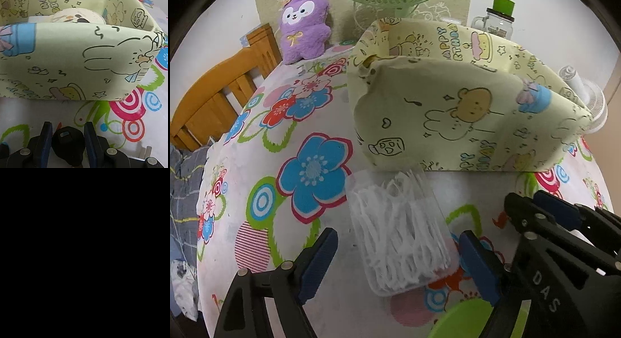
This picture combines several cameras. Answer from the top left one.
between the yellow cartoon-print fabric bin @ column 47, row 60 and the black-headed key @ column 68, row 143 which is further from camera The black-headed key
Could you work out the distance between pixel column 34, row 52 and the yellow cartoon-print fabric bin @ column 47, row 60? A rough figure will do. 1 centimeter
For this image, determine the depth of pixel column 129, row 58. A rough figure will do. 9 centimeters
